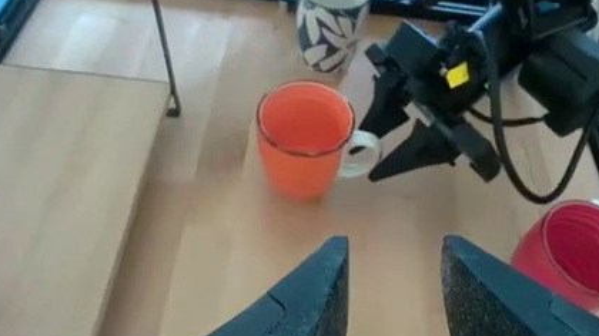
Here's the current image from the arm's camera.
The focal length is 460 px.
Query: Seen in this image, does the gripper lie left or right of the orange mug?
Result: Right.
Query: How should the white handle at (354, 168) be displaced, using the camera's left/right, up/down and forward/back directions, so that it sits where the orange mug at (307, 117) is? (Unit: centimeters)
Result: Left by 4.6 centimetres, then up by 5.0 centimetres, then back by 2.2 centimetres.
